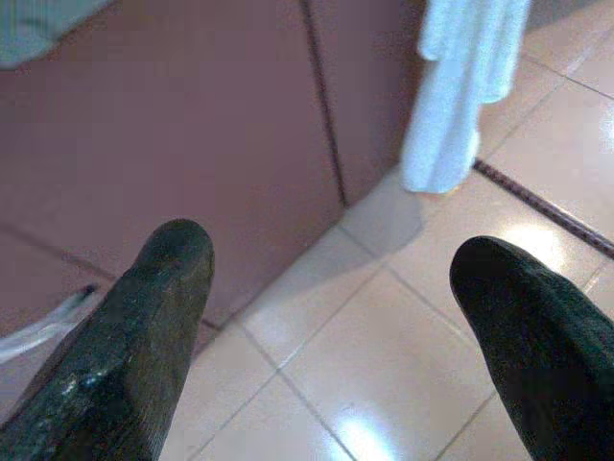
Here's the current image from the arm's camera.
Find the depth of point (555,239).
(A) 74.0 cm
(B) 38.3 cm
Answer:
A
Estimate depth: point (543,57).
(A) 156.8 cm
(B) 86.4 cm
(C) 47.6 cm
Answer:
B
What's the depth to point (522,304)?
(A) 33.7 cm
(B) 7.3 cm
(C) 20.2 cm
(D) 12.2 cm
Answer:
B
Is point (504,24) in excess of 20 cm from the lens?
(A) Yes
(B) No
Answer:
A
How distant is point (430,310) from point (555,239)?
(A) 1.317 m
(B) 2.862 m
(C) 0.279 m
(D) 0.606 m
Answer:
C
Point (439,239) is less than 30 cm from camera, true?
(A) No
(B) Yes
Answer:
A
